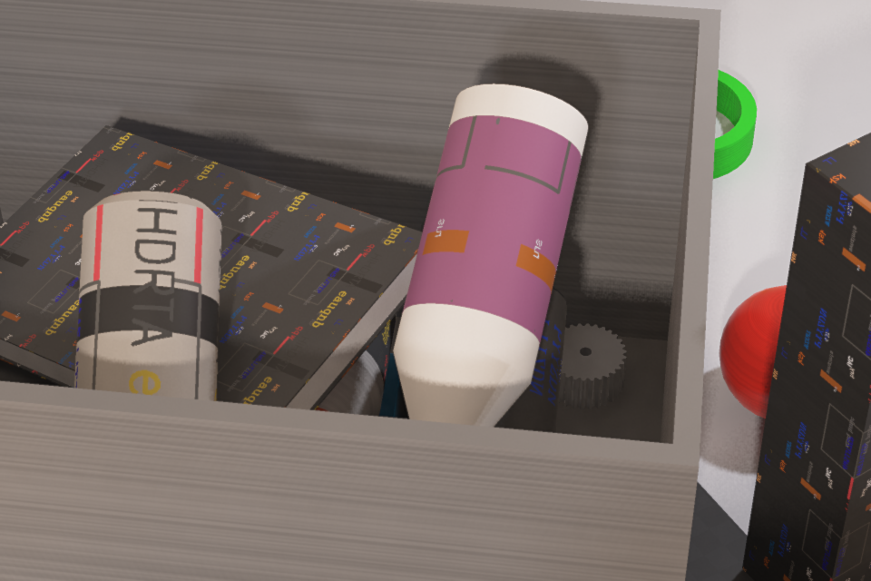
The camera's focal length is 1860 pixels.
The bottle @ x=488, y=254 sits 78.0 cm from the camera.
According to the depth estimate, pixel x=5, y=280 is 88.4 cm from the camera.
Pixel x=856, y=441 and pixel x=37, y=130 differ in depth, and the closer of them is pixel x=856, y=441.
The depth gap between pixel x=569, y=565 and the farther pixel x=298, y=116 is 23.8 cm.
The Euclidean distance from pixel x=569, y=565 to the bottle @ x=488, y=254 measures 13.5 cm.
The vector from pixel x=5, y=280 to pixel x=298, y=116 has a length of 18.3 cm.
